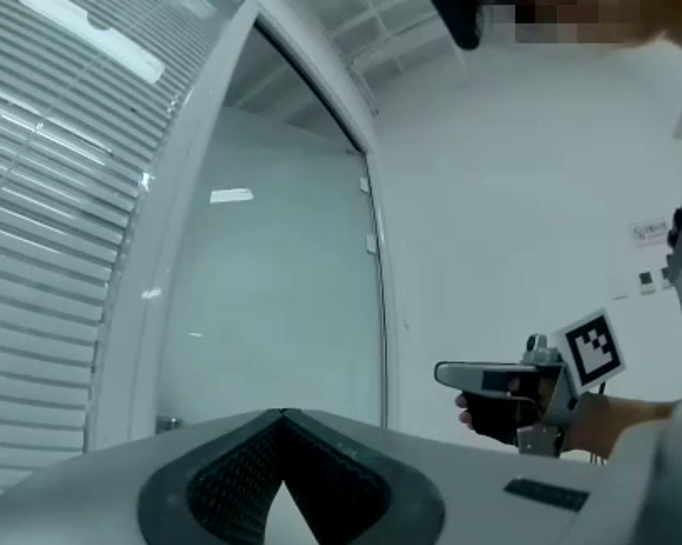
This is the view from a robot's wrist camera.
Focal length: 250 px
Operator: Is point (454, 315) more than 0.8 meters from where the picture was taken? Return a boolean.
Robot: true
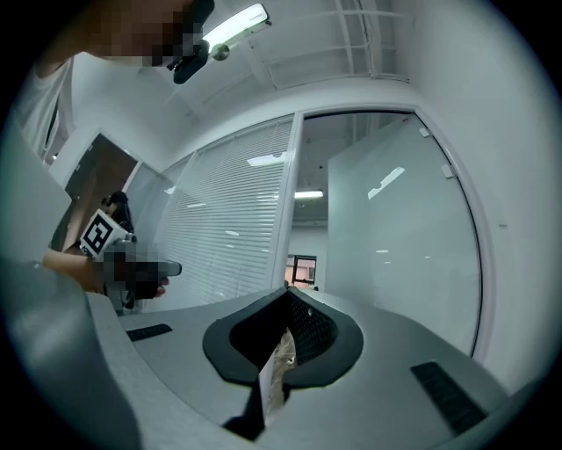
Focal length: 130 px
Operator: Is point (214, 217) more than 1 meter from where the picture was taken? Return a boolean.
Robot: false
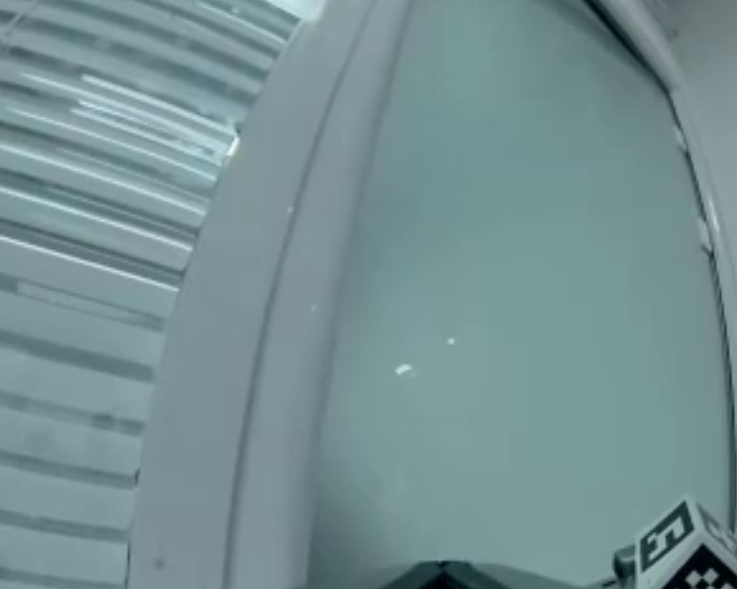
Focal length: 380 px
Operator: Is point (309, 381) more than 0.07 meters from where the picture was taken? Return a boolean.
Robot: true
